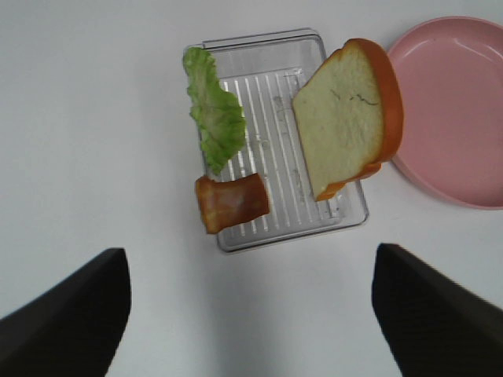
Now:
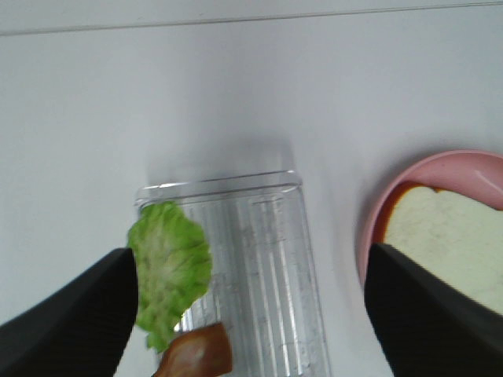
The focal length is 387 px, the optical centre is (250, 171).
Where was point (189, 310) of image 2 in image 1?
[229, 163]
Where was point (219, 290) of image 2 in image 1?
[253, 147]
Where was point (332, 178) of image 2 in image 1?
hidden
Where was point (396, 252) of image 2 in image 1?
on the gripper
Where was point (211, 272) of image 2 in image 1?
[245, 132]
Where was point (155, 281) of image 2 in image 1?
[202, 114]
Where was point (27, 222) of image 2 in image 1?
[86, 93]
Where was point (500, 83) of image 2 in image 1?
out of view
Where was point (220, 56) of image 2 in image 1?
out of view
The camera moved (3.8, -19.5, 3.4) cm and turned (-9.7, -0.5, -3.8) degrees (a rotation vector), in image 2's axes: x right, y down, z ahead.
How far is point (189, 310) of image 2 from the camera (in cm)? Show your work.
In image 1: (229, 163)
Lens distortion: small
Without the rotation = (229, 163) rotated by (9.7, 0.5, 3.8) degrees = (235, 95)
Parallax in y = 95 − 310 = -215 px
Pixels from centre = 95 − 171 = -76 px
Depth = (focal length × move down − pixels from centre × move ahead) ÷ parallax = (387 × (-19.5) − (-76) × 3.4) ÷ (-215) = (-7546.5 − (-258.4)) ÷ (-215) = -7288.1 ÷ (-215) = 33.9 cm
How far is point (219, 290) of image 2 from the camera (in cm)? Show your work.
In image 1: (253, 147)
Lens distortion: small
Without the rotation = (253, 147) rotated by (9.7, 0.5, 3.8) degrees = (260, 80)
Parallax in y = 80 − 290 = -210 px
Pixels from centre = 80 − 171 = -91 px
Depth = (focal length × move down − pixels from centre × move ahead) ÷ parallax = (387 × (-19.5) − (-91) × 3.4) ÷ (-210) = (-7546.5 − (-309.4)) ÷ (-210) = -7237.1 ÷ (-210) = 34.5 cm
